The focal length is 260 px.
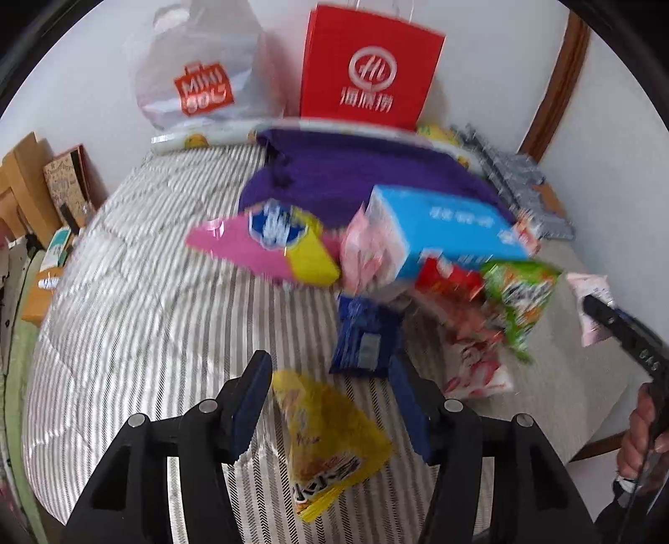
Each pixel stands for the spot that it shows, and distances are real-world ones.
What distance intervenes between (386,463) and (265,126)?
0.438m

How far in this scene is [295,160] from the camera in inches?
13.15

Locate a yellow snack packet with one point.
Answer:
[330, 435]

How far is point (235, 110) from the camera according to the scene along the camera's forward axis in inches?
12.60

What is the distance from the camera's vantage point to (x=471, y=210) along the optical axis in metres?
0.219

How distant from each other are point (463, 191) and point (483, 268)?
10.55 inches

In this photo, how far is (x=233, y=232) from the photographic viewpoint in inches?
6.01

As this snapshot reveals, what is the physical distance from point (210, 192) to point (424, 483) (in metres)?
0.354

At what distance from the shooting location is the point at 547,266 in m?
0.141

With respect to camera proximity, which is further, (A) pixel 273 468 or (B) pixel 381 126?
(B) pixel 381 126

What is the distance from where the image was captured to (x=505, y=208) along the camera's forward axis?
29.9 centimetres

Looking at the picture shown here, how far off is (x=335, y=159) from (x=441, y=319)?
299 mm

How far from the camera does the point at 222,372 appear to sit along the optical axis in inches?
5.99

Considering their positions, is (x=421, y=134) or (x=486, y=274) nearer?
(x=486, y=274)

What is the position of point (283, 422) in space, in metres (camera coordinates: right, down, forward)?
(-0.029, 0.080, 0.141)

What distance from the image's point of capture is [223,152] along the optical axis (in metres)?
0.345

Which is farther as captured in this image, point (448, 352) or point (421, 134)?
point (421, 134)

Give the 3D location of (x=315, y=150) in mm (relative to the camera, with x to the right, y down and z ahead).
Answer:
(-24, -219, 356)
